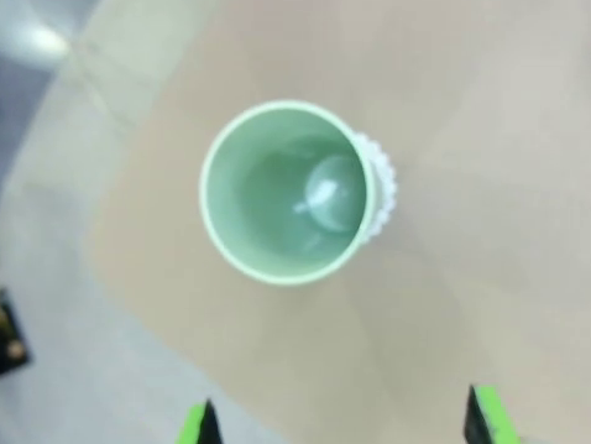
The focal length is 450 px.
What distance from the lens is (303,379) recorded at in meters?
0.383

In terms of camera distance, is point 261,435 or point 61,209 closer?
point 261,435

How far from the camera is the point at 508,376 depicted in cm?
33.4

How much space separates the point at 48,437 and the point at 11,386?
11.30 inches

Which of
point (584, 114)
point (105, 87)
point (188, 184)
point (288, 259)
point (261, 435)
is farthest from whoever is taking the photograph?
point (105, 87)

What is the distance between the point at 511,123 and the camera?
32.1cm

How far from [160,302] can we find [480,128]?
326 millimetres

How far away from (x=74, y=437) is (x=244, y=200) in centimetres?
178.5

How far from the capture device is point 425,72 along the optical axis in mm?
337

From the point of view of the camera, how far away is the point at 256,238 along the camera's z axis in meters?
0.265

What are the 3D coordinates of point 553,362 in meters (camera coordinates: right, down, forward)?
(0.216, 0.115, 0.322)

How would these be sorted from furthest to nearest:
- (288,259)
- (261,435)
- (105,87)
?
(105,87) > (261,435) > (288,259)

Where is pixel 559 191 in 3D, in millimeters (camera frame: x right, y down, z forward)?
(207, -28, 314)

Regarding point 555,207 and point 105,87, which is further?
point 105,87

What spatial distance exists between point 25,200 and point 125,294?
1.453 metres

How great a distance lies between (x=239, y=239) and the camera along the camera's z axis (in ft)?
0.802

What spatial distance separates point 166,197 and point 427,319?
0.255 metres

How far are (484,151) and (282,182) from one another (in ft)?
0.519

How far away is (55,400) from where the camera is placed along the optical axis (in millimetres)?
1554

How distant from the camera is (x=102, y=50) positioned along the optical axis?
1.432 meters

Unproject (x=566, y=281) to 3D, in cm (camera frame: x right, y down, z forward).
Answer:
(21.8, 4.4, 31.6)

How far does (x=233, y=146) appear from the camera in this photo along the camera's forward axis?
23.0 cm
